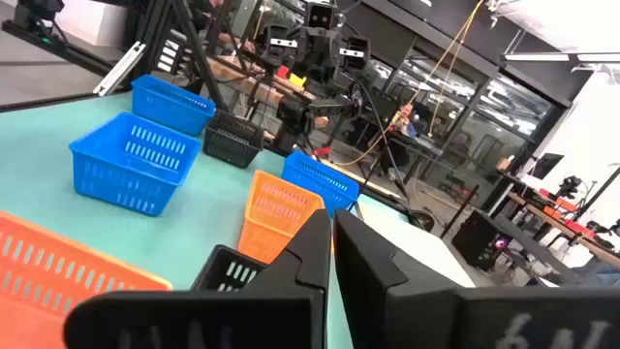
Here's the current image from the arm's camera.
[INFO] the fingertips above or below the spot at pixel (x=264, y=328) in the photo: Above.
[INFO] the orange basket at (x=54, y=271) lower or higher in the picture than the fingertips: Lower.
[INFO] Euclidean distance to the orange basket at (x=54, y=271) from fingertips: 21 cm.
